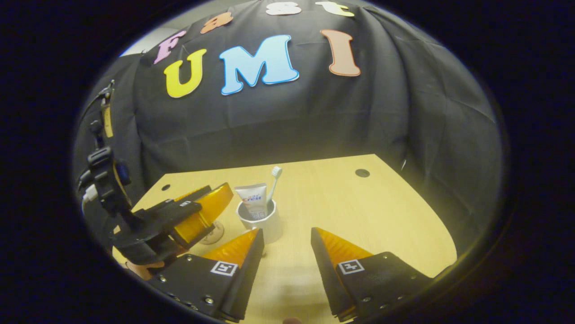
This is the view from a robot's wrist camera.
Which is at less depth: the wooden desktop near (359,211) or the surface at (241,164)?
the wooden desktop near (359,211)

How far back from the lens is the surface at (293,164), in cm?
around 59.9 cm

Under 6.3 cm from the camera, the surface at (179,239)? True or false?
false

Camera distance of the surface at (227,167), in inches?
around 28.0 in

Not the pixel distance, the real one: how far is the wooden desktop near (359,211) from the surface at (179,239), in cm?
around 36.8 cm

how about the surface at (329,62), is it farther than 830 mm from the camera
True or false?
false

